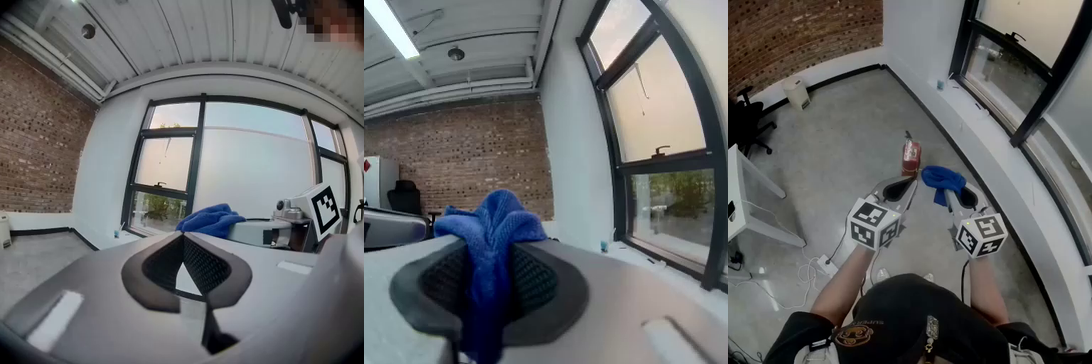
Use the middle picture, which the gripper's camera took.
Looking through the camera, the point at (385, 76) is about 1.1 m away.
The distance from the point at (621, 120) to the point at (541, 171) is 1.4 m.
The distance between the lens and the point at (484, 133) is 2.2 m.
The camera sees the point at (541, 171) at a depth of 2.5 m.
The distance from the camera to the point at (621, 120) is 1.3 m.
The scene depth at the point at (501, 179) is 2.3 m.
